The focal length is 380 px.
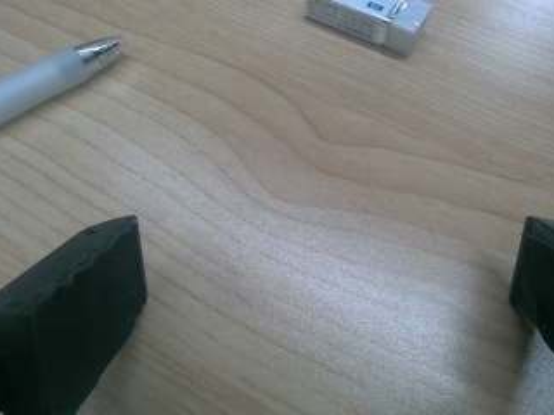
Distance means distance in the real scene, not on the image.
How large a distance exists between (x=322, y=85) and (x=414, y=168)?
0.043 m

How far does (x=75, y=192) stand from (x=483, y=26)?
0.155 meters

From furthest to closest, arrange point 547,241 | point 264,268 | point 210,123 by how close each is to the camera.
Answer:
point 210,123 > point 264,268 > point 547,241

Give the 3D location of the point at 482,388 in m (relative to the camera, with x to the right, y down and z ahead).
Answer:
(0.048, 0.042, 0.086)

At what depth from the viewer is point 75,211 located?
0.364 ft

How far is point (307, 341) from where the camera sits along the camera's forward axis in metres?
0.092

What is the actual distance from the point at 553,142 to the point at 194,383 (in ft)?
0.414

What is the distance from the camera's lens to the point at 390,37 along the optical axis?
0.130m

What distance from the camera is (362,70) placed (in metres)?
0.131

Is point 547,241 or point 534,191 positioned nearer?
point 547,241

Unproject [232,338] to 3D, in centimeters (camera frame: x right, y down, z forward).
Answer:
(-1.1, 3.2, 9.3)

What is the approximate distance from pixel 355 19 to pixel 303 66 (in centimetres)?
2.5

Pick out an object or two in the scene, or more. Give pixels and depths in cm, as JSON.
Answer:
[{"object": "silver-tipped frosted pen", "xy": [9, 85], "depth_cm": 12.2}]

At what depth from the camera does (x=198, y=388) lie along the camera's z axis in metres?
0.089

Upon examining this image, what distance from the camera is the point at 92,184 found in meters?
0.115

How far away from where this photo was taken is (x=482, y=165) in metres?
0.112

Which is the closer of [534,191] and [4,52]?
[534,191]

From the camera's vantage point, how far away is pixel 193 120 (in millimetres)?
124
